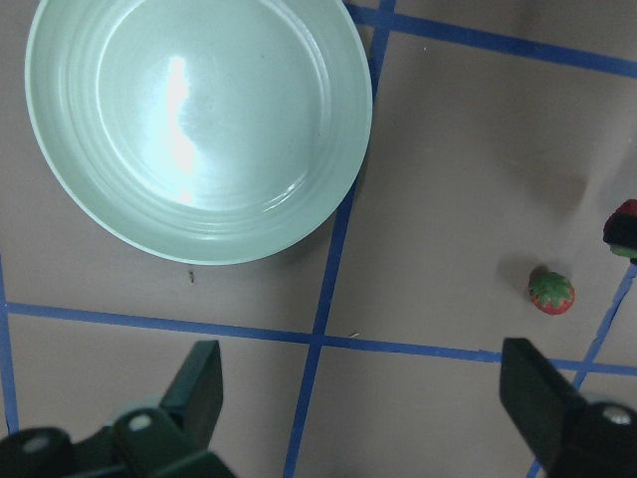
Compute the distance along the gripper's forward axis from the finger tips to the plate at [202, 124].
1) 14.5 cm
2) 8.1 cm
1
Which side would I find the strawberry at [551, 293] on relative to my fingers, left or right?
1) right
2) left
1
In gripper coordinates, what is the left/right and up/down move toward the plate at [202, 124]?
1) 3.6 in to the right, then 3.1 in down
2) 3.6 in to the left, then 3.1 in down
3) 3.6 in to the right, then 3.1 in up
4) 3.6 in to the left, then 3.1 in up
4
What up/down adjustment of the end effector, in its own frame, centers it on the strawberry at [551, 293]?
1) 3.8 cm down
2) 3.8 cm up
1
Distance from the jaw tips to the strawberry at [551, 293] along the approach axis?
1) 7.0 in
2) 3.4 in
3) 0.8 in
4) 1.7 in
1
